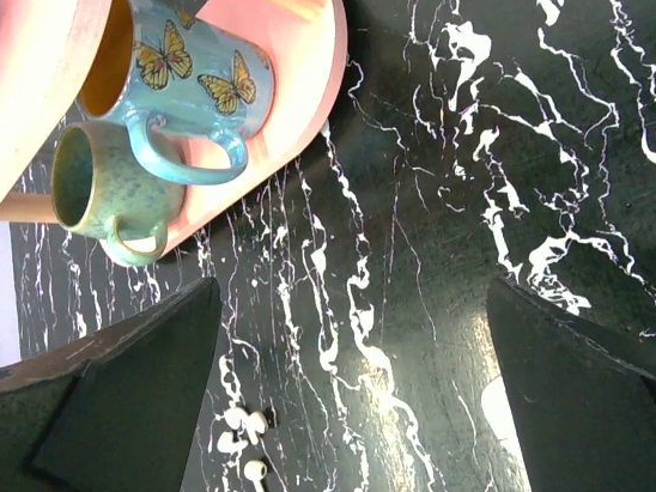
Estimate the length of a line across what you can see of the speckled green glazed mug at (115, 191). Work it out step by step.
Real size ≈ 11.9 cm
Opposite edges: (55, 151), (168, 227)
Apparent size = √((168 − 55)² + (227 − 151)²) = 136 px
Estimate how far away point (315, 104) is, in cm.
34.0
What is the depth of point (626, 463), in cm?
7.2
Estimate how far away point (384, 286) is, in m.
0.33
